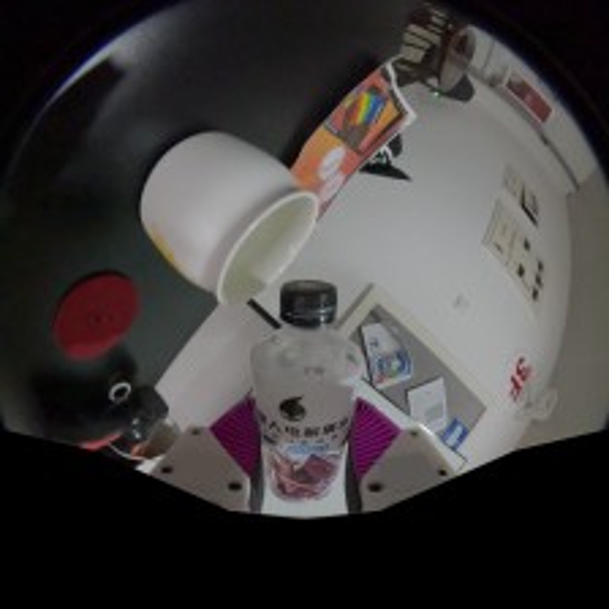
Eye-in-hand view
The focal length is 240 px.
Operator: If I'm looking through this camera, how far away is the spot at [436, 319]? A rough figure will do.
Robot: 107 cm.
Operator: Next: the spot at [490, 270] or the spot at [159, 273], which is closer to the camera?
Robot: The spot at [159, 273].
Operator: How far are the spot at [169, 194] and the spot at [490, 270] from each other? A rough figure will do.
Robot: 156 cm.
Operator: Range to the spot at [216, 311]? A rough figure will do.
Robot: 106 cm.
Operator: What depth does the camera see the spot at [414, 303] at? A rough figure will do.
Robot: 108 cm.
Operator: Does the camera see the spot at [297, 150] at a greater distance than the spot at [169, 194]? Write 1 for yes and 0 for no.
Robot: 1
